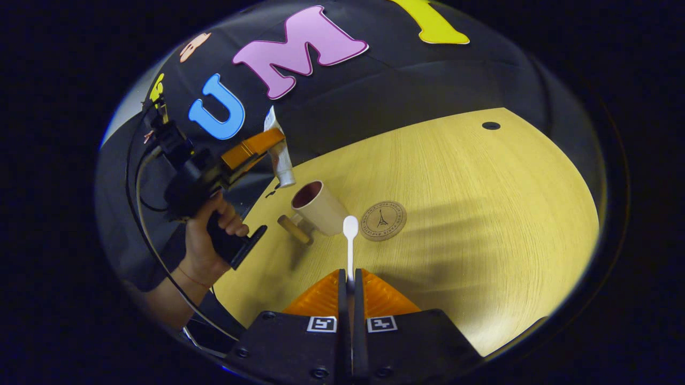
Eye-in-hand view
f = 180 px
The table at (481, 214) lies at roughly 0.197 m from the camera.
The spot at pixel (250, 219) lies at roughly 0.654 m from the camera.
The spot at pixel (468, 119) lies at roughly 0.370 m from the camera.
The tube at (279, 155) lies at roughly 0.263 m from the camera.
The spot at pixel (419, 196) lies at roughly 0.295 m from the camera.
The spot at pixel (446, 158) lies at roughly 0.323 m from the camera.
